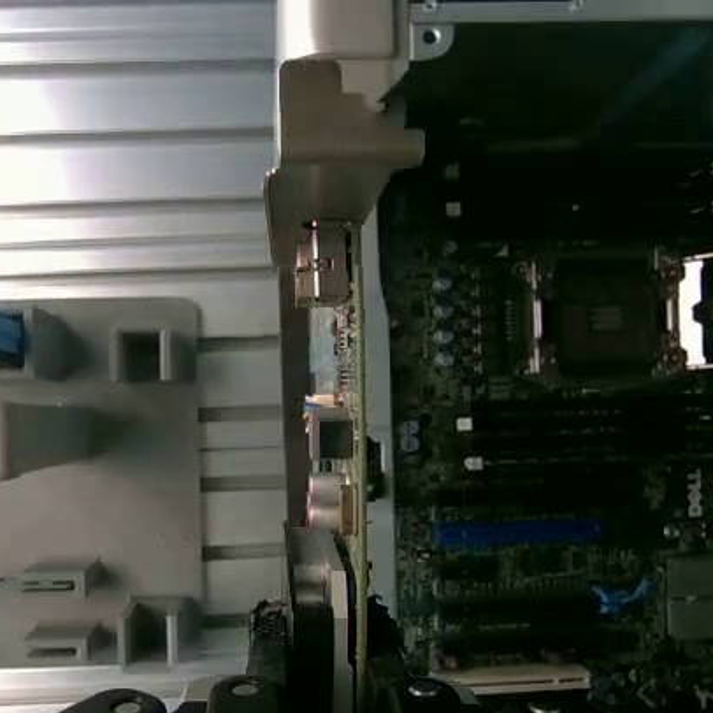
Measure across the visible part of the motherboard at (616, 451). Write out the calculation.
Actual size ≈ 30.4 cm
Edges: (616, 157), (616, 701)
Apparent size = 701 - 157 = 544 px
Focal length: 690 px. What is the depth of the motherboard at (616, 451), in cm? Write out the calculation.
Depth = focal length · actual size / apparent size = 690 · 30.4 / 544 = 38.6 cm
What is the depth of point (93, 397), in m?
0.393
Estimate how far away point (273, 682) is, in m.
0.111
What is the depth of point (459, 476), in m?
0.382
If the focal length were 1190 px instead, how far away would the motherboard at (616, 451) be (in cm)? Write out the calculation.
Depth = focal length · actual size / apparent size = 1190 · 30.4 / 544 = 66.5 cm
